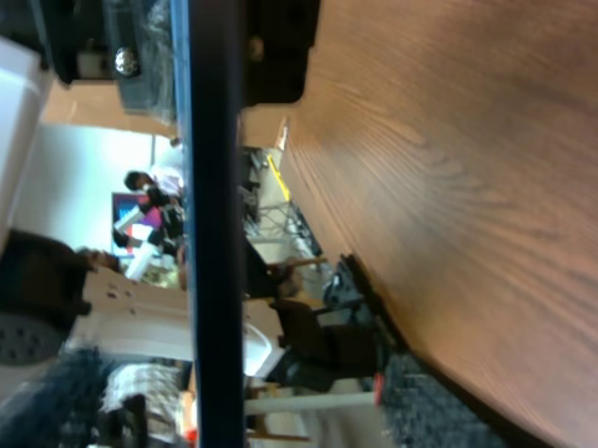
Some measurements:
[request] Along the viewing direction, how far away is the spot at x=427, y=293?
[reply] about 45.4 centimeters
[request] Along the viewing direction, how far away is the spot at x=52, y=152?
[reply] about 392.9 centimeters
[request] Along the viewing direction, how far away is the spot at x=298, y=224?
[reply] about 321.4 centimeters
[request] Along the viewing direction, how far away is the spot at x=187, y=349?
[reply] about 36.7 centimeters
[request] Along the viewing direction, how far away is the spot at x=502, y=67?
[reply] about 37.7 centimeters
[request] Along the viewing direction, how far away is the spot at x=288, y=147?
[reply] about 90.6 centimeters
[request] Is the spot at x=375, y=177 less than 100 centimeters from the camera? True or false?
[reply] true
